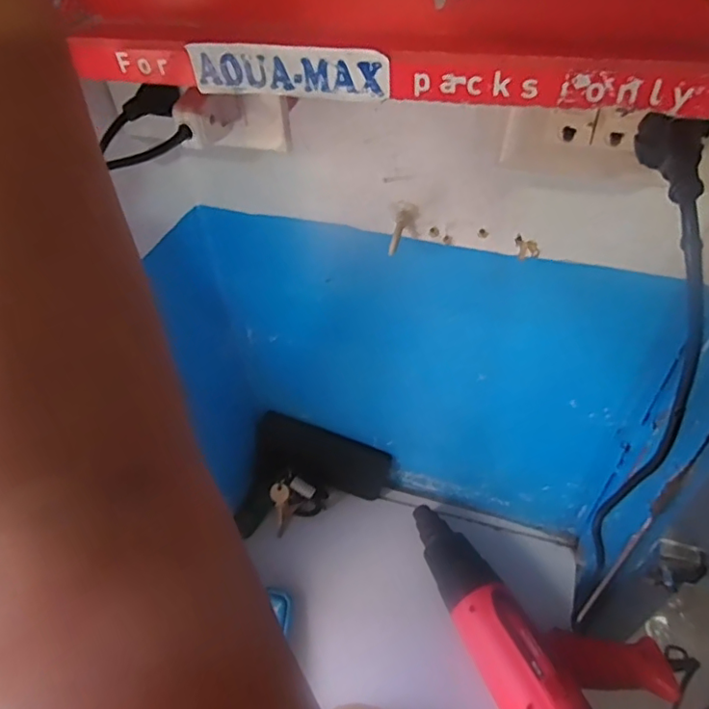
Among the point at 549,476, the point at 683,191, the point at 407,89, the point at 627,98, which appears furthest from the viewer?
the point at 549,476

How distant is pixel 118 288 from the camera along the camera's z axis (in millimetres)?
192

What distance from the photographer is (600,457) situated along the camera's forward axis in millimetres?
541

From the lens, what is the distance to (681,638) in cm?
61.2

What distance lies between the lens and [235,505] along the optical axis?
0.65 m

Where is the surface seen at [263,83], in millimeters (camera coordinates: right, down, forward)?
(-38, -115, 231)

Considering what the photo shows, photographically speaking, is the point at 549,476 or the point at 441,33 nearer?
the point at 441,33

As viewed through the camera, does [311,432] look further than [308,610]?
Yes

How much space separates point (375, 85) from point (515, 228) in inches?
8.23

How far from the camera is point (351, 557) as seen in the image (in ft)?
2.15

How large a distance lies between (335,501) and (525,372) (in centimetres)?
31.7

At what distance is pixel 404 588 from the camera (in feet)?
2.06

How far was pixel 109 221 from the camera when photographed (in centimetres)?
19.5

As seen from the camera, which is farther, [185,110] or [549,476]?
[549,476]

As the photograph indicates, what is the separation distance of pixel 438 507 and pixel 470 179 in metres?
0.44

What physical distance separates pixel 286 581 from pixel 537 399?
35.3cm

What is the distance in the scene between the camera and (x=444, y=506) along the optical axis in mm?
688

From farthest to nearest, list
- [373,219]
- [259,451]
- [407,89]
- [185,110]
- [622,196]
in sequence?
[259,451], [373,219], [622,196], [185,110], [407,89]

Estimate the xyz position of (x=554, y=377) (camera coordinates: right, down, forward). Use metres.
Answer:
(0.180, 0.020, 0.494)

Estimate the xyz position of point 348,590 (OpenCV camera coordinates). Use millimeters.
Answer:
(-7, 269, 626)

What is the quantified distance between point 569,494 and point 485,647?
18.4 centimetres

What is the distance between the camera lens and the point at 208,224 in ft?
1.61

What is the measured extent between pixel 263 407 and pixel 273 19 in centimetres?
49.0
